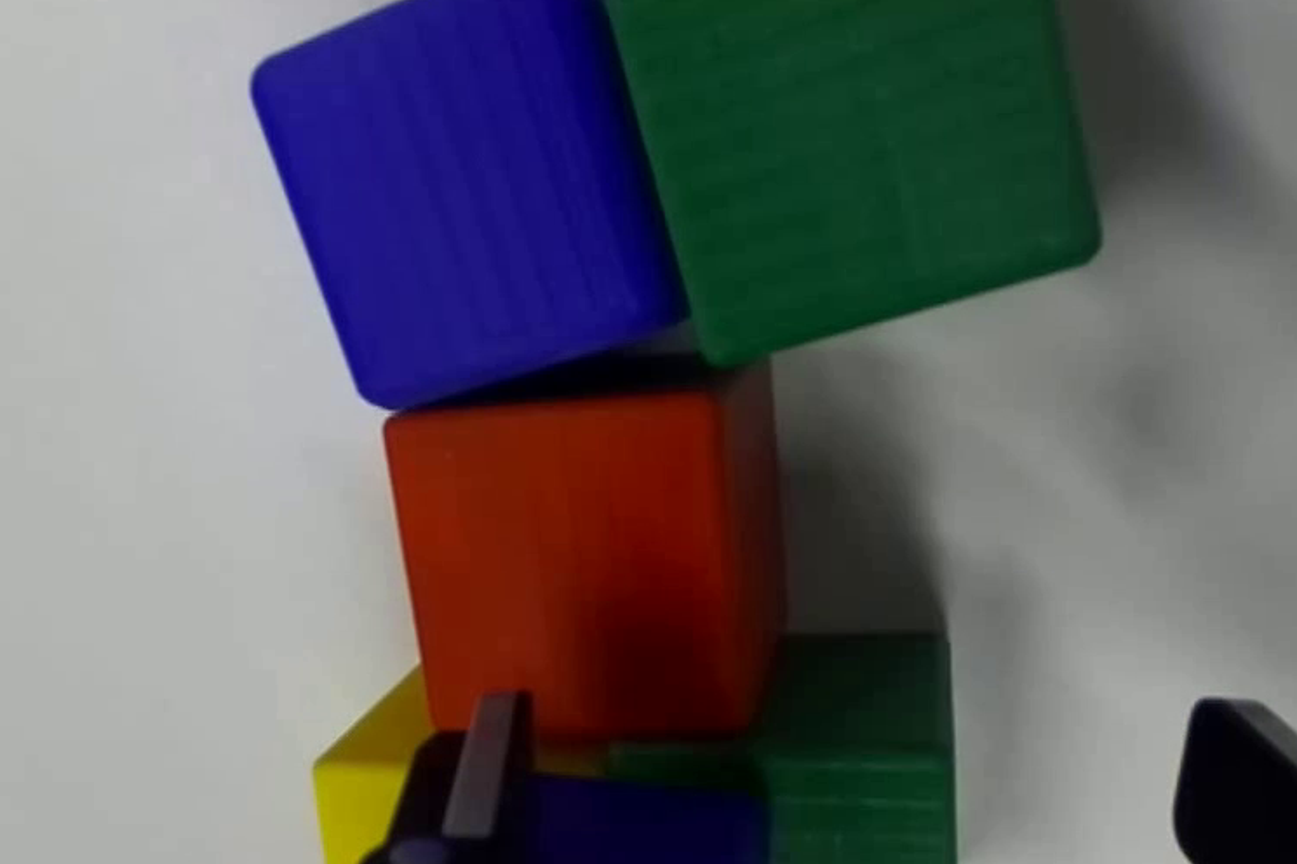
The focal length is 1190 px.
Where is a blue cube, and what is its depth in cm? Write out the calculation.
Position in the image: (448, 122)
Edge pixels: (300, 231), (635, 130)
Size in the image = √((635 - 300)² + (231 - 130)²) = 350 px
Real size ≈ 4.9 cm
Distance = focal length · real size / size in the image = 1190 · 4.9 / 350 = 16.7 cm
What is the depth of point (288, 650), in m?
0.25
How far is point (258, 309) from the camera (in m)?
0.23
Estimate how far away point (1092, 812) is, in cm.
21.7
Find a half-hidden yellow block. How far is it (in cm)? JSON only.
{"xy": [362, 767], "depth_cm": 19.1}
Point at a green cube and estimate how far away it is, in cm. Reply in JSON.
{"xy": [841, 755], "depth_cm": 17.0}
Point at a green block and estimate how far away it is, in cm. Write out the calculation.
Position in the image: (850, 84)
Edge pixels: (654, 173), (1064, 62)
Size in the image = √((1064 - 654)² + (173 - 62)²) = 425 px
Real size ≈ 4.9 cm
Distance = focal length · real size / size in the image = 1190 · 4.9 / 425 = 13.7 cm
